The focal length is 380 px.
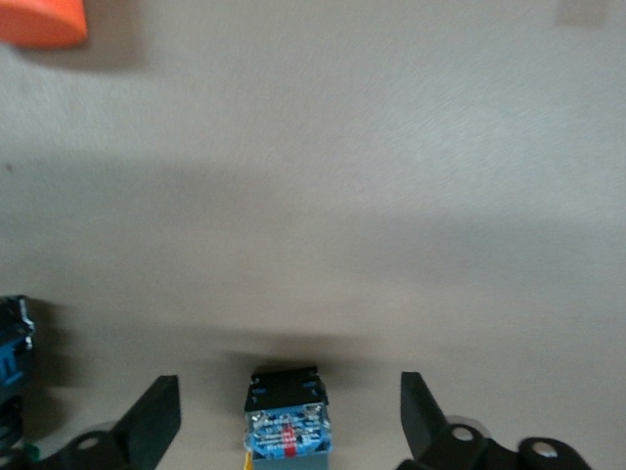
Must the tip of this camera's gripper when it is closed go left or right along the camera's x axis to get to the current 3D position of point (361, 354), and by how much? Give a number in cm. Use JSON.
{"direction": "right", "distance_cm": 3.2}

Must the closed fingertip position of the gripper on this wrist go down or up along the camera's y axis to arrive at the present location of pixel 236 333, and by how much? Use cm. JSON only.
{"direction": "up", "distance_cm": 1.9}

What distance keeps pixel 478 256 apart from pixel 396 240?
41 millimetres

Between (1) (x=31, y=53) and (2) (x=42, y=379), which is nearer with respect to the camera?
(1) (x=31, y=53)

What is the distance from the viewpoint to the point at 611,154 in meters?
0.175

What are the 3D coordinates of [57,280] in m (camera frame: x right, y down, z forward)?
(-0.112, 0.018, 0.162)

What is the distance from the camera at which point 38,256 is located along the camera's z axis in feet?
0.522

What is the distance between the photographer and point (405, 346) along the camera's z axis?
0.184 m

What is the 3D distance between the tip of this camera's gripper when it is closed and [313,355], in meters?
0.020

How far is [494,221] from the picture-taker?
176 mm

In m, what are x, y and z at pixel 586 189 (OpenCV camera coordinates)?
(0.127, -0.024, 0.177)

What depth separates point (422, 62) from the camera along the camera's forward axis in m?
0.159

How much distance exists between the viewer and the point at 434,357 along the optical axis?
0.186 meters

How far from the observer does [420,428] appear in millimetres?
121

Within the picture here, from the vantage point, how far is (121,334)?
169 millimetres

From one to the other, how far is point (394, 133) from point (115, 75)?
116 mm

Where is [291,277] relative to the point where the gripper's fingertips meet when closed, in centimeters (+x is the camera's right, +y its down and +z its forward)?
(-0.1, -4.5, 0.7)

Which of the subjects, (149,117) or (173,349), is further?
(173,349)

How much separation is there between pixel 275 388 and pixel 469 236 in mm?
113

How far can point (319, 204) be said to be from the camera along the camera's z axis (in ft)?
0.546

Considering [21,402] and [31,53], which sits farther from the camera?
[21,402]

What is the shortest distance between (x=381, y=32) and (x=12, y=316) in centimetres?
19.4

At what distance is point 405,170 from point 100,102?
0.129 metres

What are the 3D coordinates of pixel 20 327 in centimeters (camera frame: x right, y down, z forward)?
(-12.5, 3.7, 15.8)

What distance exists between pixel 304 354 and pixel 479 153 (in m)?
0.123
